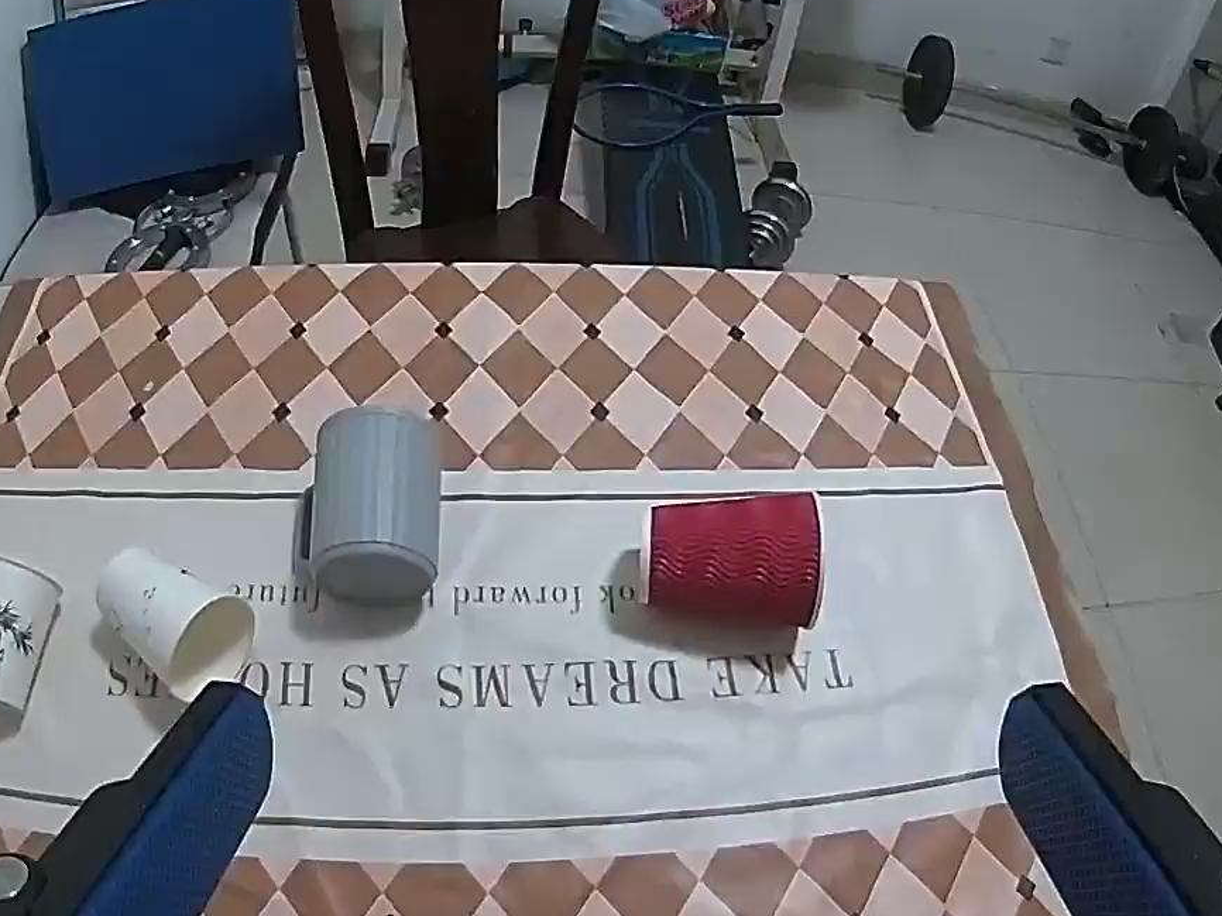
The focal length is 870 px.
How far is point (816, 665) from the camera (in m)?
0.544
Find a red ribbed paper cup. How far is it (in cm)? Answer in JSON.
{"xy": [735, 559], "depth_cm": 50.8}
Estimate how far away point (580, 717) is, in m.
0.503
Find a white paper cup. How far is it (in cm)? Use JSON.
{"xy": [174, 616], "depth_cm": 43.1}
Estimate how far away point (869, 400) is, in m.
0.694
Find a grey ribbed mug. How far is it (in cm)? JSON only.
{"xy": [376, 503], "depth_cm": 48.4}
